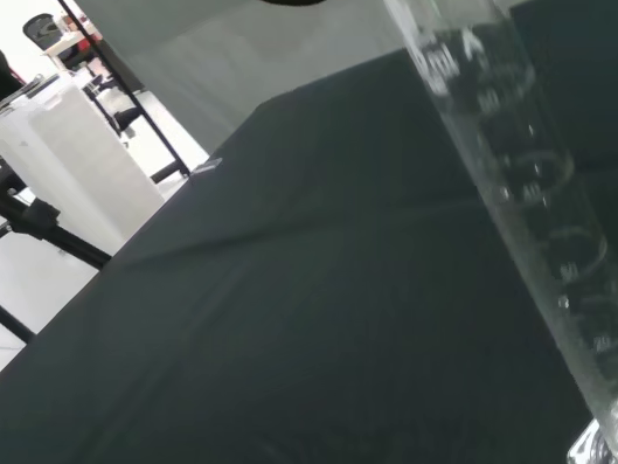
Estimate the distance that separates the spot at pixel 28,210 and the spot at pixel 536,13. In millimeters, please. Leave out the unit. 561
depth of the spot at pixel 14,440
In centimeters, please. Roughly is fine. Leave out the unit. 55
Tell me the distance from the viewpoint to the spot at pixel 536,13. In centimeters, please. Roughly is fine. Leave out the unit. 71
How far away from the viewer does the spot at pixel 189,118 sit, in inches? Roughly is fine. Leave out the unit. 93
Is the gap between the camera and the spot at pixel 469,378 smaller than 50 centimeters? Yes
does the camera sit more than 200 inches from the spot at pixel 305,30 No
